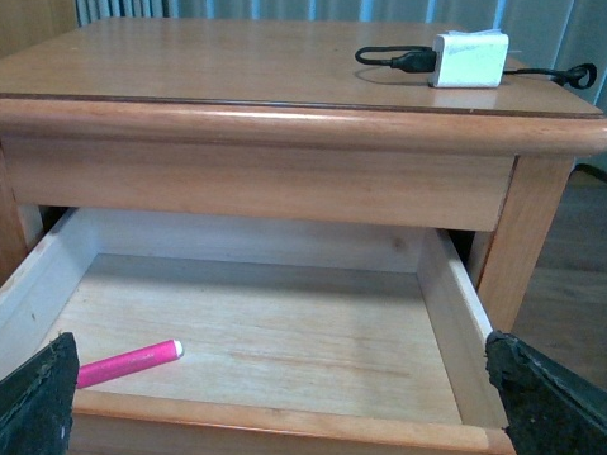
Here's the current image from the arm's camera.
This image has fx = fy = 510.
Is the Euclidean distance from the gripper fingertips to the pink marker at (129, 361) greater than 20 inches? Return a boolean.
False
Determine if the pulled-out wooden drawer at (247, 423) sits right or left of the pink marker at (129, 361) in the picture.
Right.
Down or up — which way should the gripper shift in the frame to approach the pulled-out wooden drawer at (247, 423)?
Down.
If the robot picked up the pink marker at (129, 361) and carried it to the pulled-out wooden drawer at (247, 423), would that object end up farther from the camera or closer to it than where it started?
Closer.
